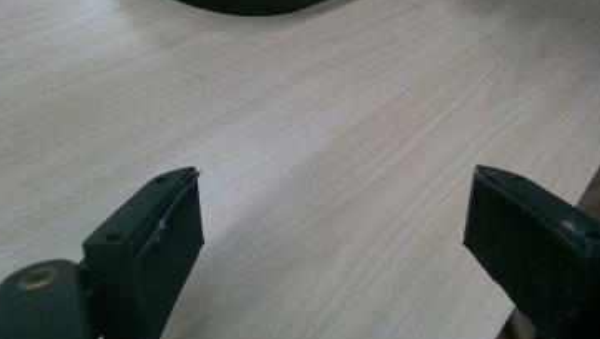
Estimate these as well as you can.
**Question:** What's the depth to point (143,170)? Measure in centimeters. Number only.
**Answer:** 14.0

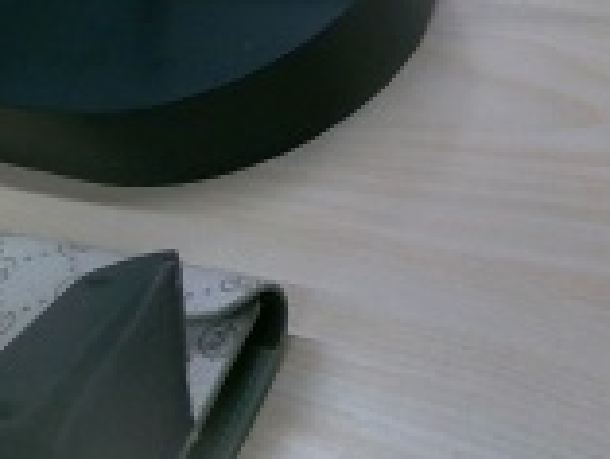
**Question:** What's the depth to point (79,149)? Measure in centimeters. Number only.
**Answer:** 24.7

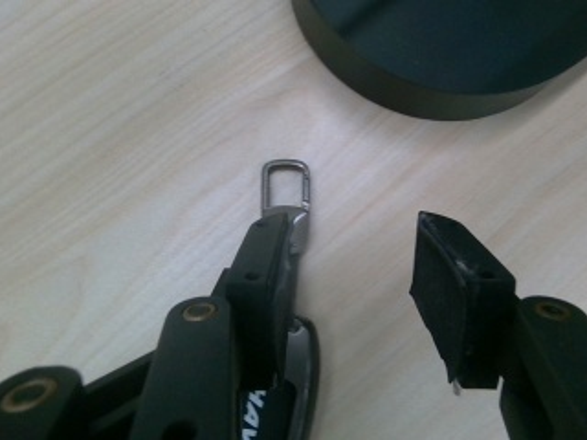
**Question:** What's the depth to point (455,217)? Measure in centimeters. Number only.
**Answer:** 17.7

